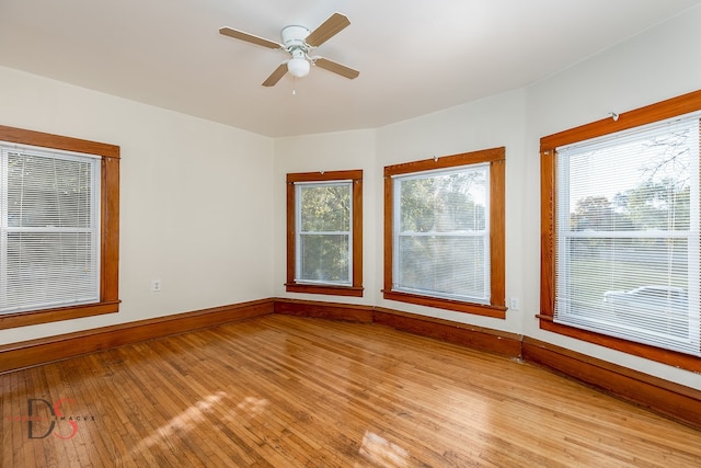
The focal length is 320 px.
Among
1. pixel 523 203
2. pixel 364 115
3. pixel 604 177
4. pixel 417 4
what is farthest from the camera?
pixel 364 115

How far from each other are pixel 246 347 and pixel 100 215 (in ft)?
6.84

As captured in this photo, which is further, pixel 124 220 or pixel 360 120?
pixel 360 120

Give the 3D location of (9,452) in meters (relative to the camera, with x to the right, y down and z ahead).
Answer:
(-1.92, 1.23, 1.78)

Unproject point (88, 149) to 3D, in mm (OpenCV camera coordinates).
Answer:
(-2684, -863, 3234)

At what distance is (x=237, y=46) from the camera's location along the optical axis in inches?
96.9

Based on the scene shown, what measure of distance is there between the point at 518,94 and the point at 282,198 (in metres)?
3.37

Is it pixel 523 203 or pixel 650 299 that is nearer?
pixel 650 299

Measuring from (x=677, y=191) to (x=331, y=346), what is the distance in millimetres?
3161

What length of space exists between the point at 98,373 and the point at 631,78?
16.3ft

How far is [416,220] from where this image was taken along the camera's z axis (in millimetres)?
4043

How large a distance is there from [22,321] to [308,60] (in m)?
3.44

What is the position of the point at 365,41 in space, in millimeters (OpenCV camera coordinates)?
(112, -1458, 2391)

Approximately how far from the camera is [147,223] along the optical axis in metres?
3.66

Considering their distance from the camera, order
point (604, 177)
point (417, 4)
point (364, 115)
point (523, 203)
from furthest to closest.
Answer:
1. point (364, 115)
2. point (523, 203)
3. point (604, 177)
4. point (417, 4)

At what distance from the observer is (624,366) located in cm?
238

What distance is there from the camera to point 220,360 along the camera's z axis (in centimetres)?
310

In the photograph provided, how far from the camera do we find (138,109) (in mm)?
3596

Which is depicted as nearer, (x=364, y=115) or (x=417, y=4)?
(x=417, y=4)

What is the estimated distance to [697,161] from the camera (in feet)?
6.72

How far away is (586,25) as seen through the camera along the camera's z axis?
222 cm

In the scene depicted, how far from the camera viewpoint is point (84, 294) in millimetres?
3256

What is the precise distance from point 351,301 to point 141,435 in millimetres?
2887
